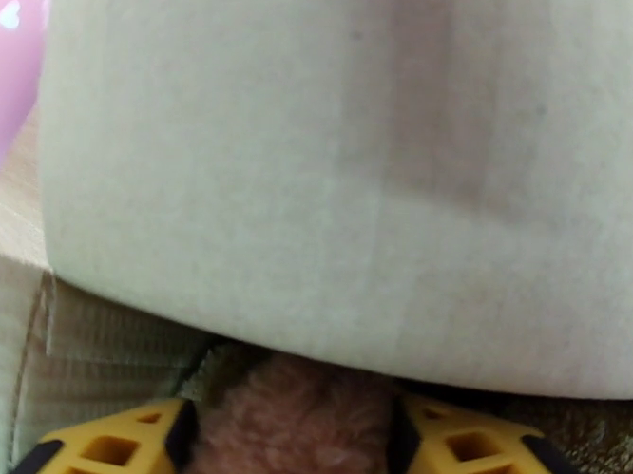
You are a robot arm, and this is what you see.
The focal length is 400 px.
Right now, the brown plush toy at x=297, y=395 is 0.016 meters from the gripper tips.
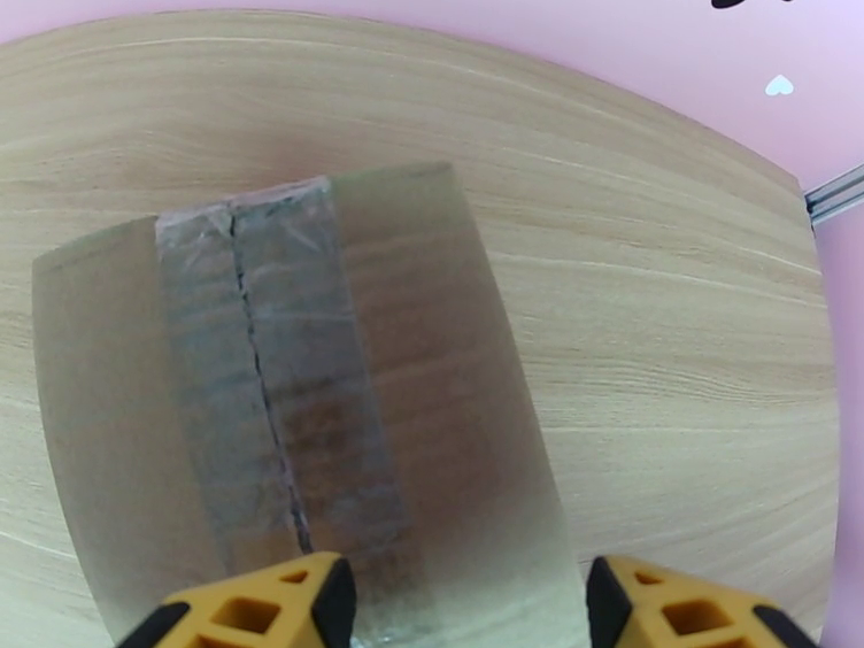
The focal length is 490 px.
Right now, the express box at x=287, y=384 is 0.061 meters from the gripper tips.
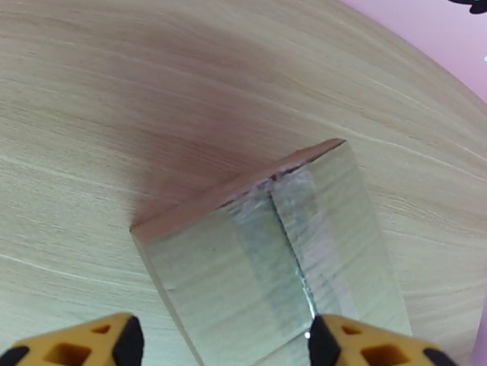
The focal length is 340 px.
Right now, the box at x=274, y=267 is 0.076 meters from the gripper tips.
